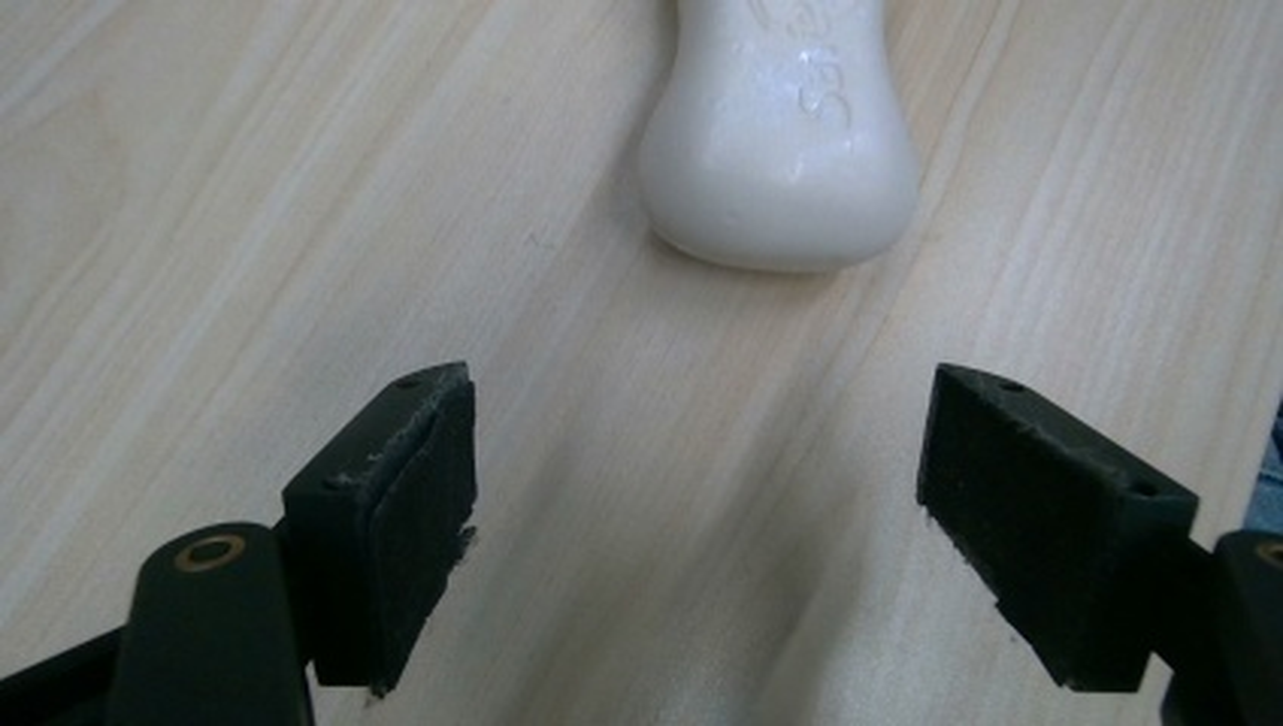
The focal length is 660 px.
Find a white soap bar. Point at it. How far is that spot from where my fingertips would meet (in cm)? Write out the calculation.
Where the fingertips would meet: pixel (697, 407), depth: about 11.4 cm
White soap bar: pixel (779, 128), depth: about 11.2 cm
Ahead = object depth - fingertip depth = 11.2 - 11.4 = -0.2 cm
Right of the fingertips: about 1.4 cm
Down from the fingertips: about -4.8 cm
Straight-line distance = sqrt(ahead^2 + right^2 + down^2) = sqrt((-0.2)^2 + 1.4^2 + (-4.8)^2) = 5.0 cm
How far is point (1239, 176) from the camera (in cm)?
14.4
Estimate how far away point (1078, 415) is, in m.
0.133
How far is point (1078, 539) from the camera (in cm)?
6.8
